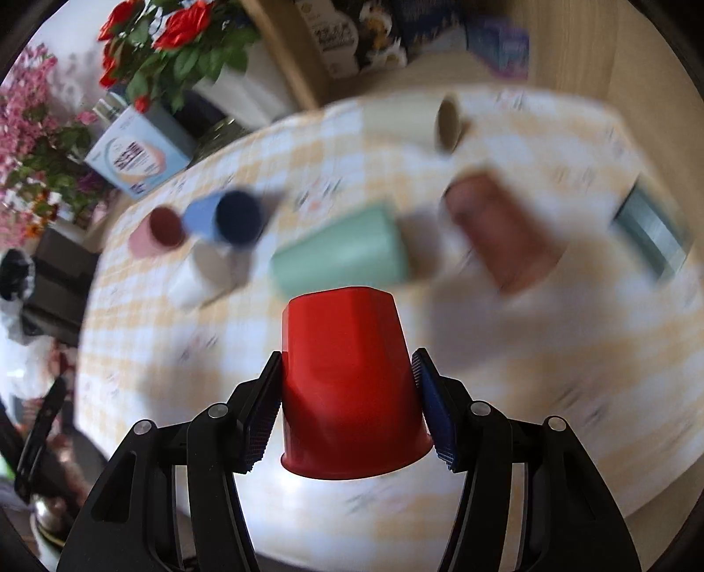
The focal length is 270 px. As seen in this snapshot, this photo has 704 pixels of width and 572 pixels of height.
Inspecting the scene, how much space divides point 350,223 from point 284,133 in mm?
291

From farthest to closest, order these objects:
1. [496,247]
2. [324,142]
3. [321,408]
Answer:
[324,142] → [496,247] → [321,408]

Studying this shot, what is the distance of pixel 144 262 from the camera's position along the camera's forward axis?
1.287ft

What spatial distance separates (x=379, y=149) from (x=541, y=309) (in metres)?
0.255

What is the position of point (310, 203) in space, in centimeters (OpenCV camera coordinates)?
(-4.2, -10.2, 30.1)

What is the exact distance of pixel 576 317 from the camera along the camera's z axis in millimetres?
171

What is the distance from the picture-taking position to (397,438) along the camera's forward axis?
80mm

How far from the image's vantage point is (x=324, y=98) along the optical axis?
15.29 inches

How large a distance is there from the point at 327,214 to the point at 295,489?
0.907ft

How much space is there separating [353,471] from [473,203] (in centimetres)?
18.5

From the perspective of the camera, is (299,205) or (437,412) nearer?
(437,412)

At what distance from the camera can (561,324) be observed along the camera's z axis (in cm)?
17.5

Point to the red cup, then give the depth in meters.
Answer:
(348, 383), 0.087 meters

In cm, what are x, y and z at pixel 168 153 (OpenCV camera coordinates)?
(-42.5, -33.2, 48.3)

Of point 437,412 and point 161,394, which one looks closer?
point 437,412

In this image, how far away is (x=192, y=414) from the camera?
251 mm

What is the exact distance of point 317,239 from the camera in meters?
0.201

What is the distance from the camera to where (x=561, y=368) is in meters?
0.163
